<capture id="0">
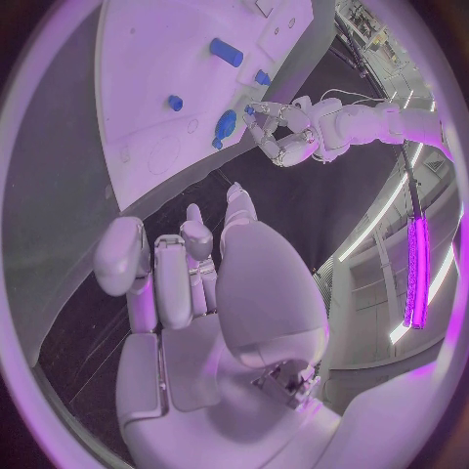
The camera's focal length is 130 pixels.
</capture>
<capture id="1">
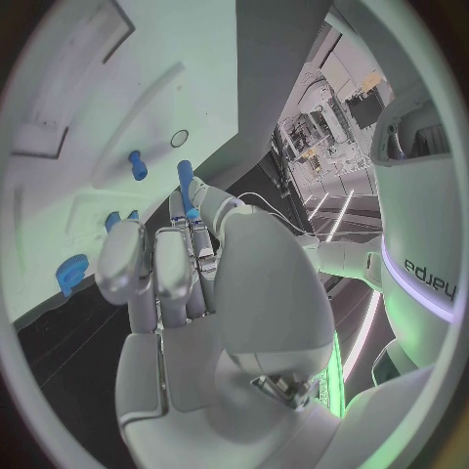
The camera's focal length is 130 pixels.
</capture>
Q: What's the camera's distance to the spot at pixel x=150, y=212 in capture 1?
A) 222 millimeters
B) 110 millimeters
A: A) 222 millimeters
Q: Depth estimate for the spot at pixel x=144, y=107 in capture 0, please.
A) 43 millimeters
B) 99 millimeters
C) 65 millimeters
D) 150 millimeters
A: B) 99 millimeters
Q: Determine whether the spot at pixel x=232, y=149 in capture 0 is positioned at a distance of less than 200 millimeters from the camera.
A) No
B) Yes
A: A) No
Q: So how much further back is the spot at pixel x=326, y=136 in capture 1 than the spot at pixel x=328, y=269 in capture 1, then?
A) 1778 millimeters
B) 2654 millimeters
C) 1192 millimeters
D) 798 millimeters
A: A) 1778 millimeters
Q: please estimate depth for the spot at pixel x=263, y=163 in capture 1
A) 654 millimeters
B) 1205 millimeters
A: A) 654 millimeters
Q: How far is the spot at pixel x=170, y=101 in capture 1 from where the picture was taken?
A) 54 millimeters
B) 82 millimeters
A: B) 82 millimeters
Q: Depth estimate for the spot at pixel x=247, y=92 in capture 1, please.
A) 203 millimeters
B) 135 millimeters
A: B) 135 millimeters
